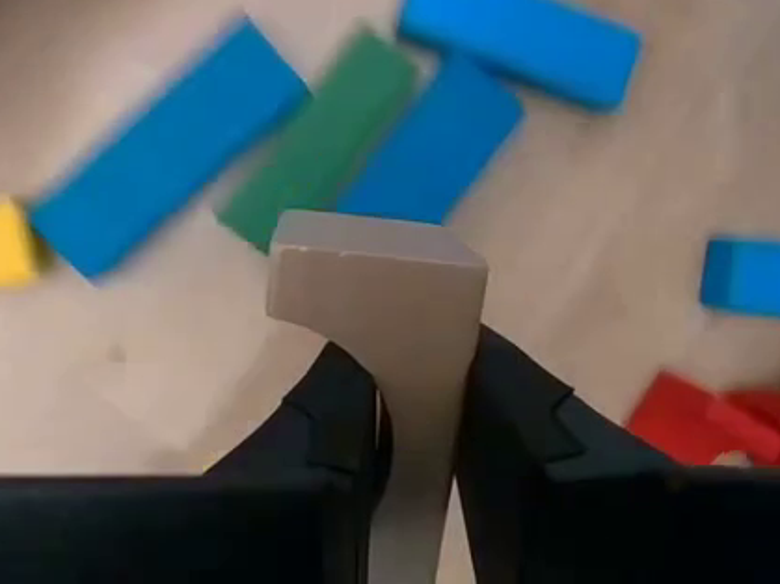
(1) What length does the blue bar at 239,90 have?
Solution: 9.1 centimeters
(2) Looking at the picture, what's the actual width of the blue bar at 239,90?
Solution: 2.8 centimeters
